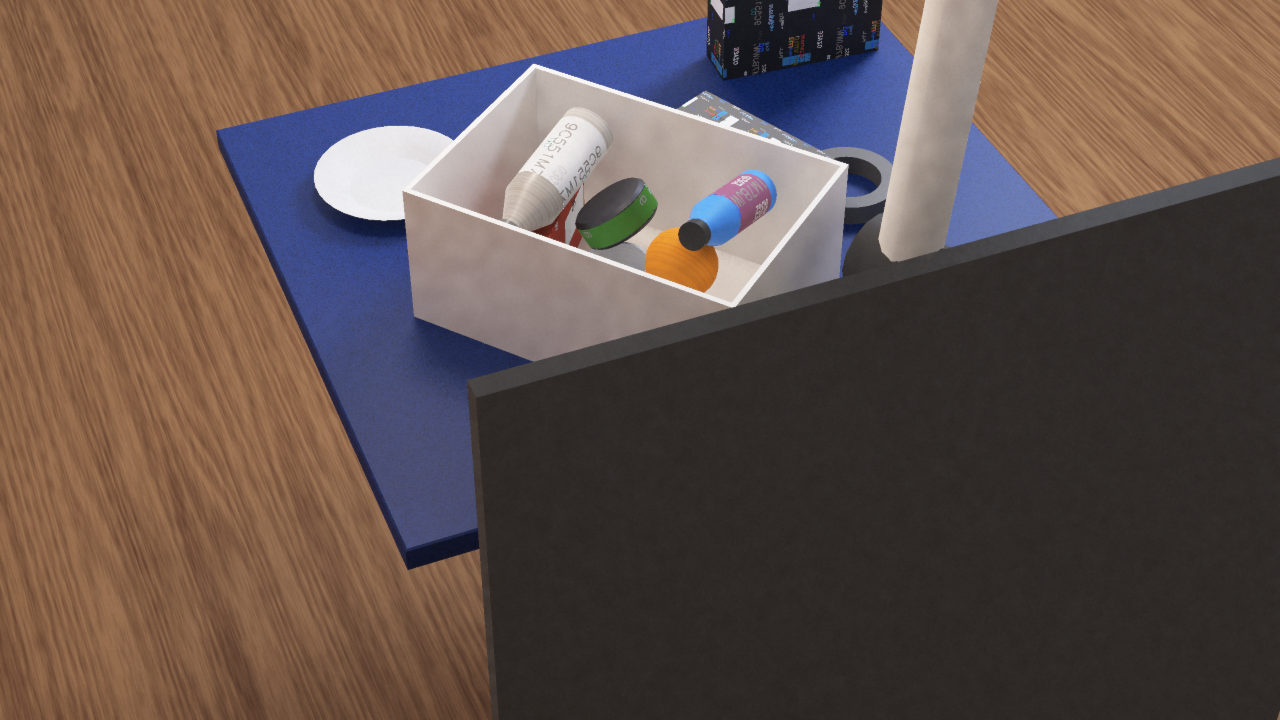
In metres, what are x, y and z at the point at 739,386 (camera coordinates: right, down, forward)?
(0.075, 0.020, 1.606)

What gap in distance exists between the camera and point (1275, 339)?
183.6cm

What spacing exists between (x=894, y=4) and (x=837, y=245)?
2022mm

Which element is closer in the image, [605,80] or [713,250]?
[713,250]

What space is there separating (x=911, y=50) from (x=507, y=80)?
1.618 m

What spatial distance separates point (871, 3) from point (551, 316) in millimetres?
695

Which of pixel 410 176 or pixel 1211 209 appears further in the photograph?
pixel 410 176

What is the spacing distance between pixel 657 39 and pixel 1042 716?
1.030 meters

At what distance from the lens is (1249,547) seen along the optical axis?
6.669ft

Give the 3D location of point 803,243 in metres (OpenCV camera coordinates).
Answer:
(0.166, -0.118, 2.157)

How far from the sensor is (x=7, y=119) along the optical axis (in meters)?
3.895

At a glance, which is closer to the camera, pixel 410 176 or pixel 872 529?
pixel 872 529

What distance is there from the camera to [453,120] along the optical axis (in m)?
2.551

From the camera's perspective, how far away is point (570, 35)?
4.098 metres

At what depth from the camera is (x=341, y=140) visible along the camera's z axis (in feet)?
8.150

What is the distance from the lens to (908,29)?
4.114m

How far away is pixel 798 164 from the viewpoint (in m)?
2.230

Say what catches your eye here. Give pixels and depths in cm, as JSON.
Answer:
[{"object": "bottle", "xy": [728, 210], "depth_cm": 213.2}, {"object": "plate", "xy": [376, 169], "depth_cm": 247.2}]
